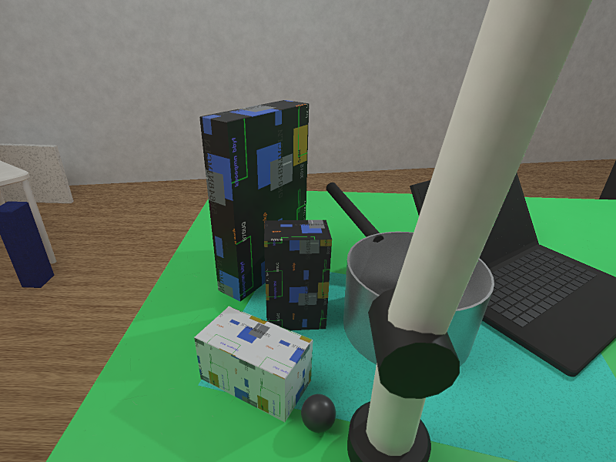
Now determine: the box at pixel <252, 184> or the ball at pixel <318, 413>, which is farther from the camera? the box
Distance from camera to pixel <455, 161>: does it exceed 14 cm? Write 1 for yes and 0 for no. 1
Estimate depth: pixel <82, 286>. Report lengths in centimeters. about 166.9 cm
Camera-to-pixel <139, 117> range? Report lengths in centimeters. about 260.2 cm
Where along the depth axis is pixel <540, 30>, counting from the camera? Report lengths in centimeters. about 19.1 cm
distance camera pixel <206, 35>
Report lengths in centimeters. about 246.0 cm
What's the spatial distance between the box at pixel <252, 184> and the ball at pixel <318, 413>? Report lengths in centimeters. about 32.5 cm
